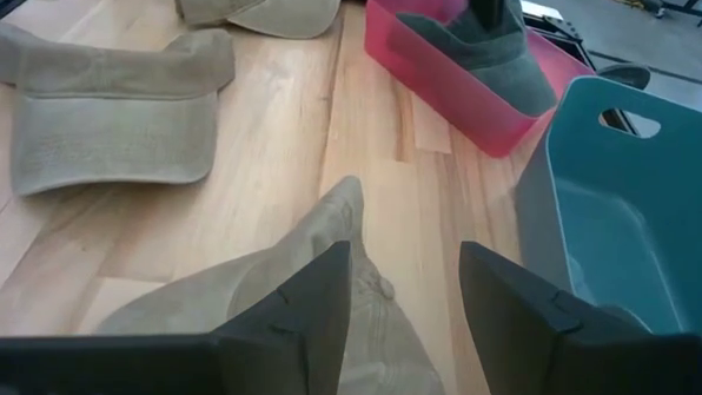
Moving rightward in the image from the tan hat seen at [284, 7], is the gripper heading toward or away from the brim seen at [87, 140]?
Away from

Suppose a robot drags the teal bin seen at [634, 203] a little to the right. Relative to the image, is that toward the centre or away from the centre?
Away from the centre

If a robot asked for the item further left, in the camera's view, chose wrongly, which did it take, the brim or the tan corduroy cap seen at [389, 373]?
The tan corduroy cap

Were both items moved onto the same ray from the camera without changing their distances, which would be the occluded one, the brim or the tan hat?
The tan hat

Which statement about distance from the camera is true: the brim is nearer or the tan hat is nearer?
The brim is nearer

